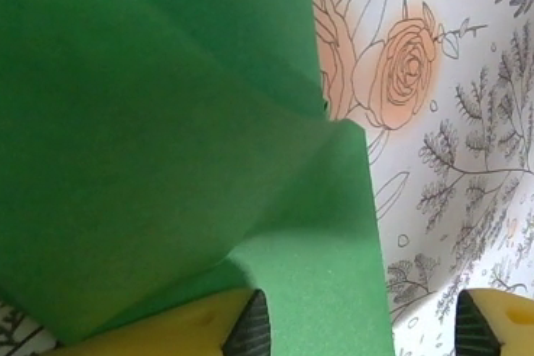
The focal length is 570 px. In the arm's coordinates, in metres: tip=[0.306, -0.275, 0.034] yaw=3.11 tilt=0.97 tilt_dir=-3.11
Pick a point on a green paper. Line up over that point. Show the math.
Green paper: pixel (112, 149)
Spot straight below the gripper: (306, 287)
Gap right in the picture ≈ -0.028 m
Gap up in the picture ≈ 0.038 m
Picture right, in the arm's axes = (cos(yaw), sin(yaw)) = (cos(3.11), sin(3.11)) = (-1.000, 0.032)
Picture up, in the arm's axes = (-sin(yaw), cos(yaw)) = (-0.032, -1.000)
Move = gap right * picture right + gap up * picture up = -0.028 * (-1.000, 0.032) + 0.038 * (-0.032, -1.000) = (0.027, -0.039) m
Goal = tip + move = (0.306, -0.275) + (0.027, -0.039) = (0.333, -0.314) m
Distance to move = sqrt(0.027^2 + (-0.039)^2) = 0.047 m
Lined up before moving (within 0.02 m)? 0.047 >= 0.02, so no
